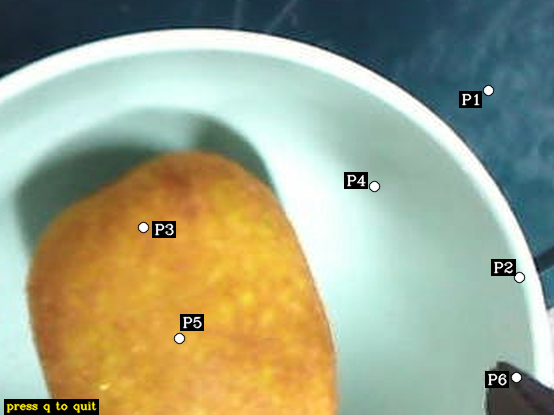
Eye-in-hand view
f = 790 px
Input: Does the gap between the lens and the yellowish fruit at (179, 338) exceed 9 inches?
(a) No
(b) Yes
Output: (a) No
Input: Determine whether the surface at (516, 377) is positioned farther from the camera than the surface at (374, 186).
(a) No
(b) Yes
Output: (a) No
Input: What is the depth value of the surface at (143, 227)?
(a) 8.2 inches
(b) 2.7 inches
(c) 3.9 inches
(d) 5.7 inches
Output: (d) 5.7 inches
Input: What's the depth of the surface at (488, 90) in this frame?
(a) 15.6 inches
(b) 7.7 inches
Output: (b) 7.7 inches
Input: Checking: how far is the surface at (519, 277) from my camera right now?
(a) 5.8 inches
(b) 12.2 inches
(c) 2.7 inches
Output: (a) 5.8 inches
